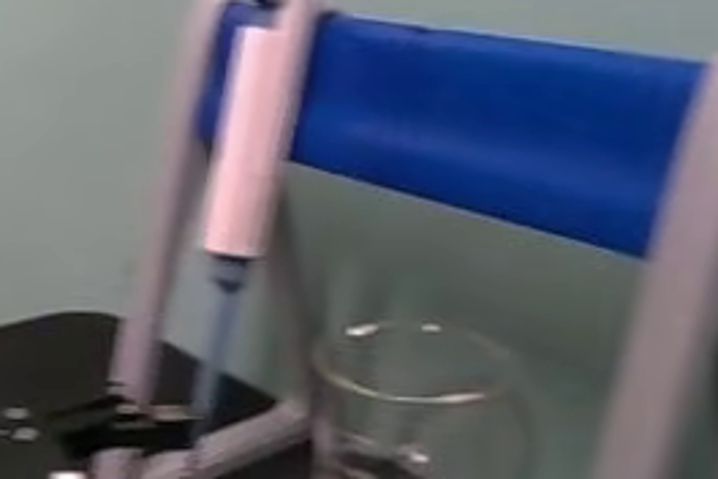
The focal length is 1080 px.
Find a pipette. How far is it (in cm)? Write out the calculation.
Pixel: (262, 93)
Edges: (207, 196), (274, 209)
Apparent size = √((274 − 207)² + (209 − 196)²) = 68 px
Actual size ≈ 3.1 cm
Depth = focal length × actual size / apparent size = 1080 × 3.1 / 68 = 49.2 cm
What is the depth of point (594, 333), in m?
0.52
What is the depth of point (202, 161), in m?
0.53
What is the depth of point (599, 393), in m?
0.52
